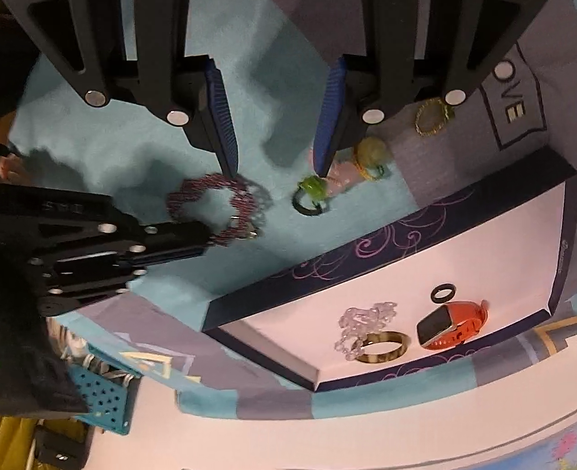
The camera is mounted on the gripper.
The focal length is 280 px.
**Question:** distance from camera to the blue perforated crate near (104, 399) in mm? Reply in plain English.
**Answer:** It's 620 mm away.

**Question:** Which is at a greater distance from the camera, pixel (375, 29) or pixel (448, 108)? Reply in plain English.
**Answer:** Pixel (448, 108), I'd say.

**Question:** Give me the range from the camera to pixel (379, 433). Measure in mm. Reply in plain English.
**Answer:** That's 312 mm.

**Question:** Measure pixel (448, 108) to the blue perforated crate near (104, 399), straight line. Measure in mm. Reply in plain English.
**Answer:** About 1001 mm apart.

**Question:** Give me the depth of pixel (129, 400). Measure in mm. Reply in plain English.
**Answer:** The depth is 697 mm.

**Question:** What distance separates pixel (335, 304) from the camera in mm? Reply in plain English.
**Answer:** It's 228 mm away.

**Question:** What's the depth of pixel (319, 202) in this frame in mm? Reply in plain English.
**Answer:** Approximately 162 mm.

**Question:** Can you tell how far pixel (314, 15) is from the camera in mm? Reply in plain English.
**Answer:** It's roughly 94 mm from the lens.

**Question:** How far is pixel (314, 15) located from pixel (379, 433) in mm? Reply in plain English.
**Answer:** Straight line: 451 mm.

